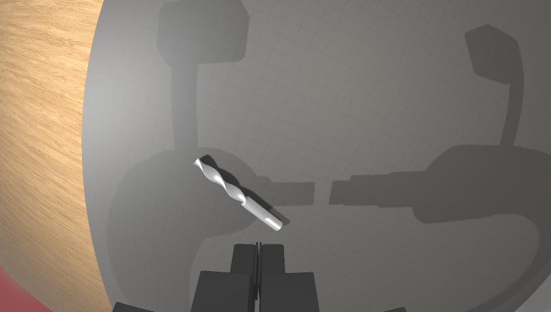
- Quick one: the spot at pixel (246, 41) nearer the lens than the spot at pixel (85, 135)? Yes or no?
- Yes
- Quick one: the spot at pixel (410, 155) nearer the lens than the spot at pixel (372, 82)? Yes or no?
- No
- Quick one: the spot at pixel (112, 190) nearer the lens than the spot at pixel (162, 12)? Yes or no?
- No
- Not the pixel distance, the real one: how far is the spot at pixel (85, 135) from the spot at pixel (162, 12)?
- About 11.3 cm apart.
